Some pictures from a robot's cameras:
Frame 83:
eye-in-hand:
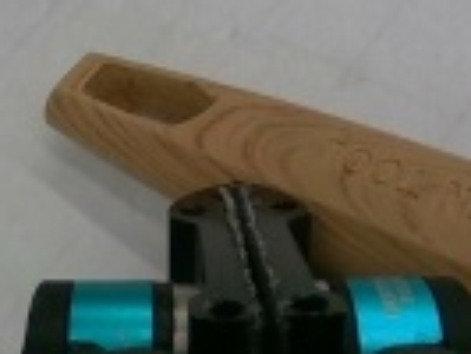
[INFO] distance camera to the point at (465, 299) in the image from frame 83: 0.082 m
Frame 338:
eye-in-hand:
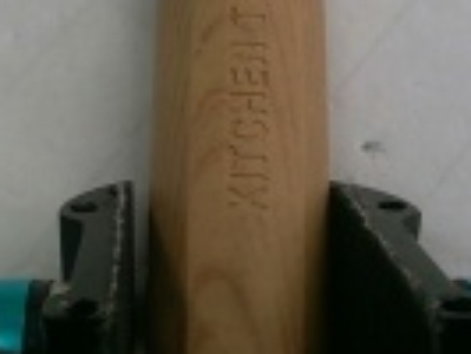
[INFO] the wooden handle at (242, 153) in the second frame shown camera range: 0.090 m
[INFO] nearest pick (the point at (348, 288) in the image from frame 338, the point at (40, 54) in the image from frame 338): the point at (348, 288) in the image from frame 338
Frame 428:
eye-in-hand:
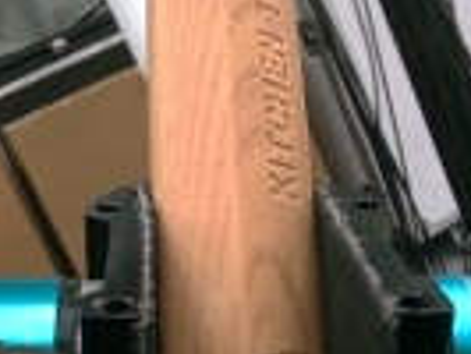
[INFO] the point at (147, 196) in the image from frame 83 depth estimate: 0.122 m
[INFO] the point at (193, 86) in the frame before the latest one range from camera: 0.093 m
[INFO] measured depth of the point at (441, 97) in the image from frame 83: 0.121 m
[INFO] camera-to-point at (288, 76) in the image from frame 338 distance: 0.094 m
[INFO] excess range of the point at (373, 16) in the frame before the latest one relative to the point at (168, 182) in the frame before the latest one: 0.028 m
